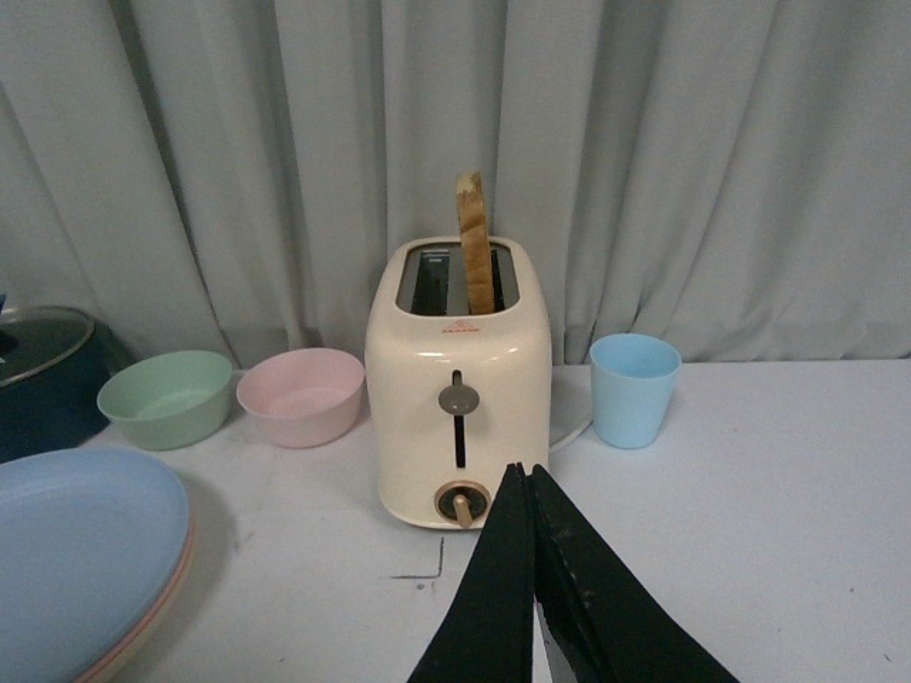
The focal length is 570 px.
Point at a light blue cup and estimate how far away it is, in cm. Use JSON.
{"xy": [624, 416], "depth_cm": 48.6}
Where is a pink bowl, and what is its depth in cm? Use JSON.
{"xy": [302, 394], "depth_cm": 58.8}
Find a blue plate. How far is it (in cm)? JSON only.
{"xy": [93, 518], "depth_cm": 44.1}
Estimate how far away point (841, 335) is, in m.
0.60
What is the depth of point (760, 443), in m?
0.51
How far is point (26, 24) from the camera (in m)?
0.43
